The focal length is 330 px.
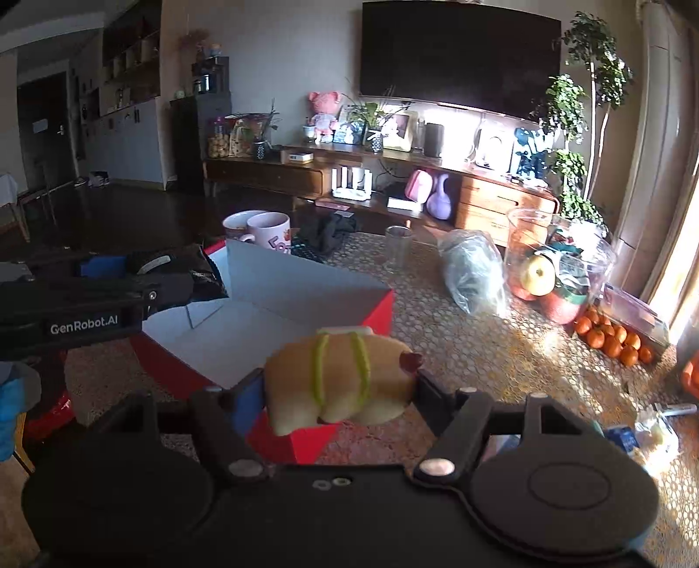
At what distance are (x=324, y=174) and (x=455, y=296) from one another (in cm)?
164.4

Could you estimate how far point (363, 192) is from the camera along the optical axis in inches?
78.46

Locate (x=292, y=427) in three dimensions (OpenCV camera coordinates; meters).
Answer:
(-0.021, 0.052, 0.124)

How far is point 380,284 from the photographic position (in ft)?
1.229

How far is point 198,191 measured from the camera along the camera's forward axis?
2526 mm

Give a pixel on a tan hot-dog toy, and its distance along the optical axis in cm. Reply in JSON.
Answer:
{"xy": [341, 376], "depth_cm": 12.3}

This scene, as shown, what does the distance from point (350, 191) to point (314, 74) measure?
90.6 cm

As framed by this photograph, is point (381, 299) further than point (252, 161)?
No

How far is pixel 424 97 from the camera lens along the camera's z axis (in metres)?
1.589

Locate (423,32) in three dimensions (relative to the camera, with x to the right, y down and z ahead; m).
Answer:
(0.462, -1.520, 1.354)

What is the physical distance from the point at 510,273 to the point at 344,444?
41.9 cm

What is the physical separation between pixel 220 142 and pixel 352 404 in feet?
8.706

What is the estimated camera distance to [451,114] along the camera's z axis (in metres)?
1.634

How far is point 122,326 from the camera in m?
0.119

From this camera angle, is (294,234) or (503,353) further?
(294,234)

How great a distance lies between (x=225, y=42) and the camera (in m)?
1.981

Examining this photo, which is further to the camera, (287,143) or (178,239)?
(287,143)

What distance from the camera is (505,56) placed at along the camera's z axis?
121.5cm
